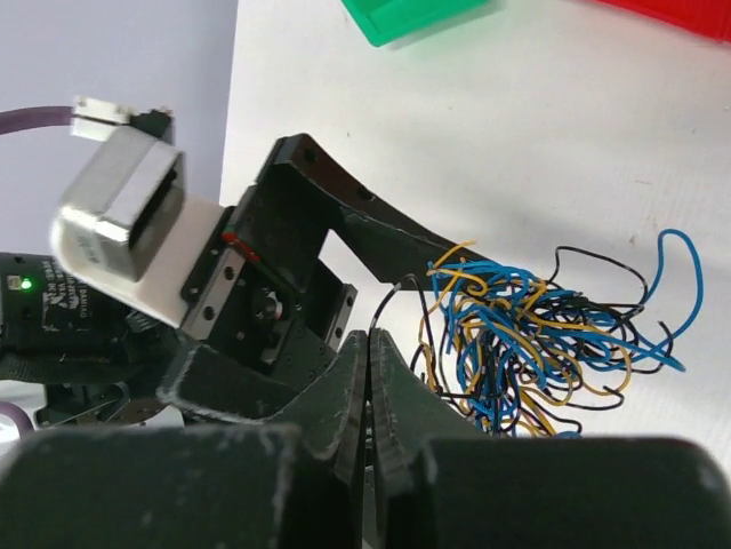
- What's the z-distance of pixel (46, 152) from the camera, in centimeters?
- 64.5cm.
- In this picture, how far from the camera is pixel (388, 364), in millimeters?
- 108mm.
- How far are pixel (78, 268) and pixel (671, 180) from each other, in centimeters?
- 31.0cm.
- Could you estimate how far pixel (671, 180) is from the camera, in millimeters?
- 288mm.
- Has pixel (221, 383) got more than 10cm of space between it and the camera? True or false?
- True.
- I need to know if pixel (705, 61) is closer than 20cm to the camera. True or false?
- False.
